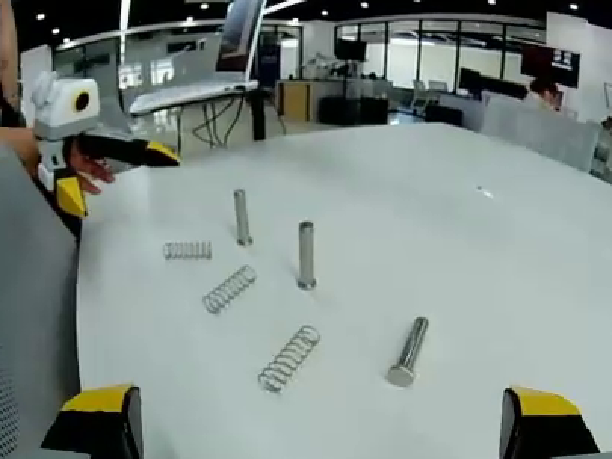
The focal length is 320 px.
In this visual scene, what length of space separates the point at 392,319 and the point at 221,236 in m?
0.210

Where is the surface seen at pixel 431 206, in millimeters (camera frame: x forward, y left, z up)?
(426, -175, 35)

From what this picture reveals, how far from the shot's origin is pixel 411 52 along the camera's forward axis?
488.8cm

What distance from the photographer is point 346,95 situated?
5.073m

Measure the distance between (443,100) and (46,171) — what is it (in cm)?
526.7

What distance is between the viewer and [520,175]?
23.60 inches

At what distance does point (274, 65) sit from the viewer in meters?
5.313

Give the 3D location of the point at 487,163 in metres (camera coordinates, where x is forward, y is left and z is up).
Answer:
(0.661, -0.425, 0.163)

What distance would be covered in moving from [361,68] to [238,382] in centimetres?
575.2

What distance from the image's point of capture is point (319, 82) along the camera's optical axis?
495.0 centimetres

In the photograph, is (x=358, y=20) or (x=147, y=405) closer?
(x=147, y=405)

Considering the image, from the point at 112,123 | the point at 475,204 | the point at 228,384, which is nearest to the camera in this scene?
the point at 228,384

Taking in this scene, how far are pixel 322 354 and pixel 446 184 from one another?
16.23 inches

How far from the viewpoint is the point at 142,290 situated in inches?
10.49

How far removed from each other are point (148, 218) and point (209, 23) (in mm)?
5975

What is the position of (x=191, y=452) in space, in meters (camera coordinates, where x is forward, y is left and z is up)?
(0.138, 0.065, -0.122)

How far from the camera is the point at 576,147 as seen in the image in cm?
76.7

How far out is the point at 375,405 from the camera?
0.168m

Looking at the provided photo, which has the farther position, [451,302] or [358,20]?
[358,20]

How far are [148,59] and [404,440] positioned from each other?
606.5cm

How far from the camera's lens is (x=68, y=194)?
9.58 inches

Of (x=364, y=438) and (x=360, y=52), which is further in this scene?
(x=360, y=52)

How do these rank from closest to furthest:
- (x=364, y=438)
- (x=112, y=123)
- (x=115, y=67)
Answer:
(x=364, y=438) → (x=112, y=123) → (x=115, y=67)
